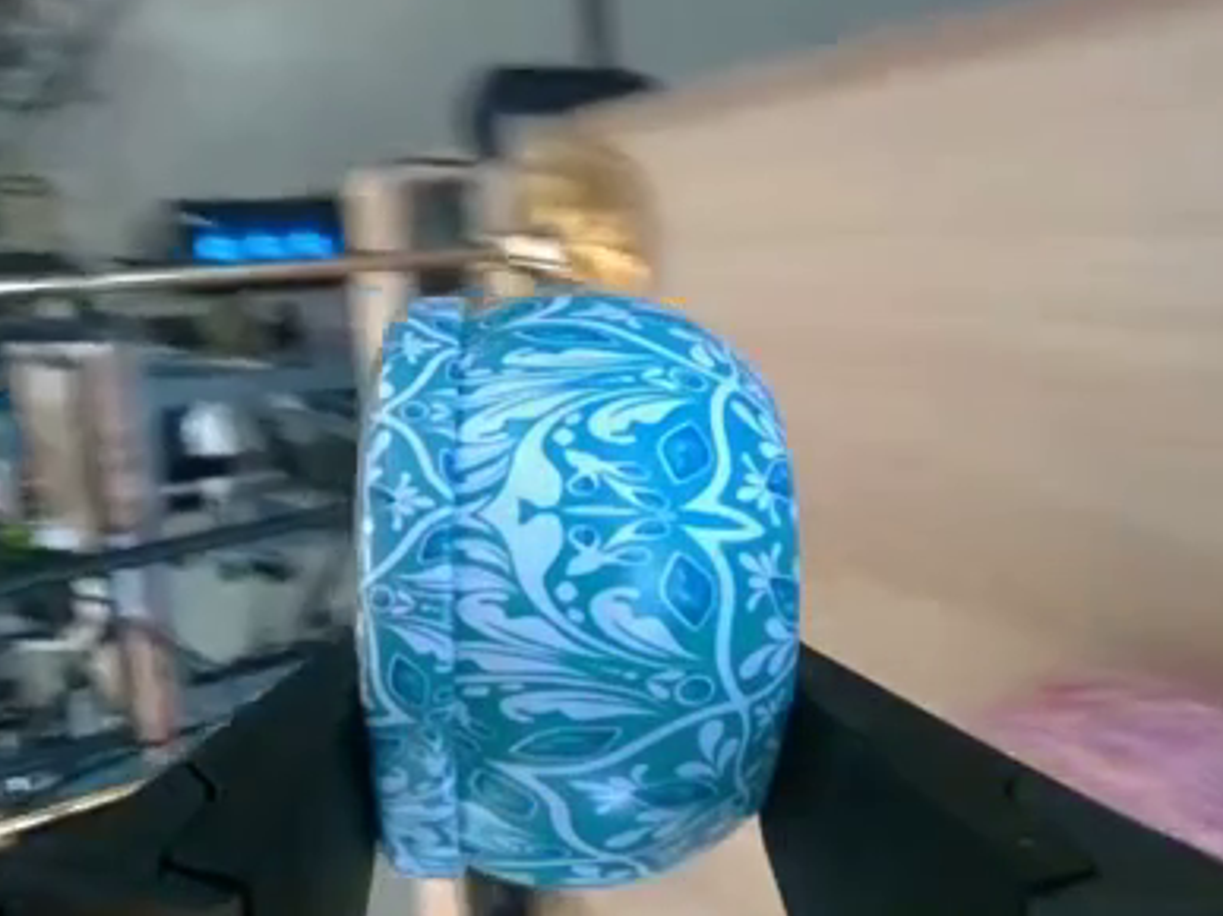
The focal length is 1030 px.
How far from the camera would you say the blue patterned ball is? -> 8.4 centimeters.
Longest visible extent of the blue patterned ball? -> 5.6 centimeters.
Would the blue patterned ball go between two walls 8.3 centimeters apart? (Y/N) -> Y.
